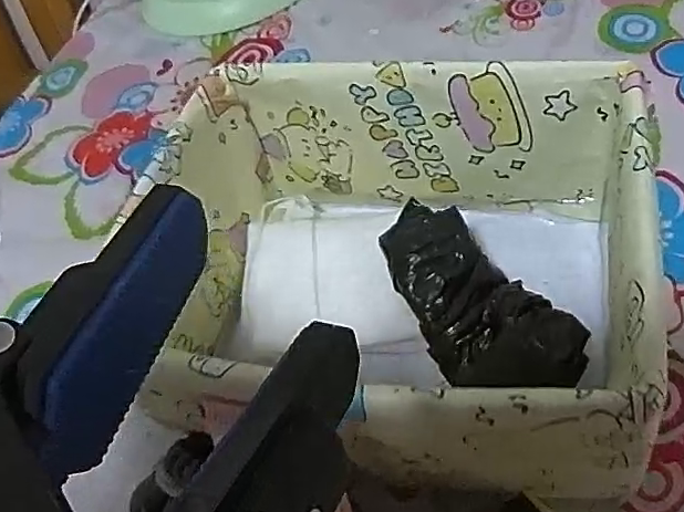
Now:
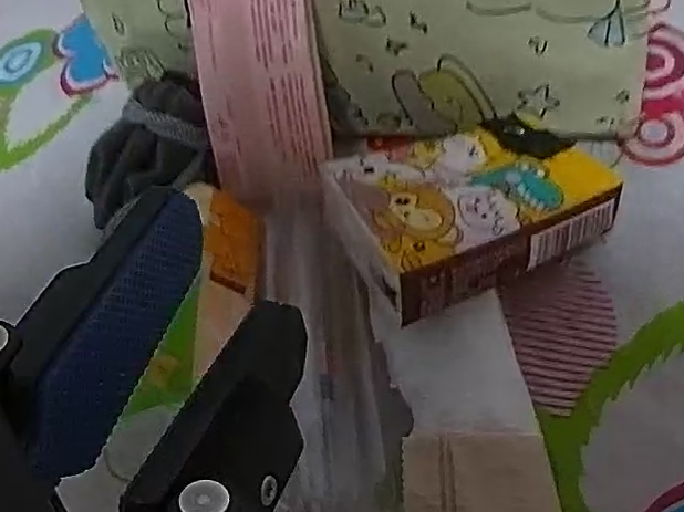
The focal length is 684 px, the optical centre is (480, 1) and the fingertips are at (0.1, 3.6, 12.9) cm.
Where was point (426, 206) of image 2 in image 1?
out of view
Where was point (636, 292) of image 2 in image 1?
out of view
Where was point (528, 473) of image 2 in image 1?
out of view
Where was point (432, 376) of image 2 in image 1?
out of view
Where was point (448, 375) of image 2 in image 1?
out of view
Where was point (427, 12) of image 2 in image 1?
[440, 454]
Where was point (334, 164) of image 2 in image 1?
out of view
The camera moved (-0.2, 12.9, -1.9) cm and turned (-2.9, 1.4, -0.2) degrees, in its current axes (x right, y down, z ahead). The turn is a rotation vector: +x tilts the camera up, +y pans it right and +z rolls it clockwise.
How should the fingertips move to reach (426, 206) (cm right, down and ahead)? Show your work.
Match in image 1: out of view, so can't triangulate
Depth by eye ≈ 17.1 cm
Right of the camera ≈ -1.4 cm
Down from the camera ≈ 5.3 cm
From the fingertips = (right, down, depth) - fingertips = (-1.4, 5.3, 17.1) - (0.1, 3.6, 12.9) = (-1.5, 1.7, 4.2) cm
Between the fingers? no
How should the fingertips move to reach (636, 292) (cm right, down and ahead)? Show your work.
Match in image 1: out of view, so can't triangulate
Depth by eye ≈ 18.6 cm
Right of the camera ≈ 4.6 cm
Down from the camera ≈ 8.7 cm
From the fingertips = (right, down, depth) - fingertips = (4.6, 8.7, 18.6) - (0.1, 3.6, 12.9) = (4.5, 5.1, 5.7) cm
Between the fingers? no
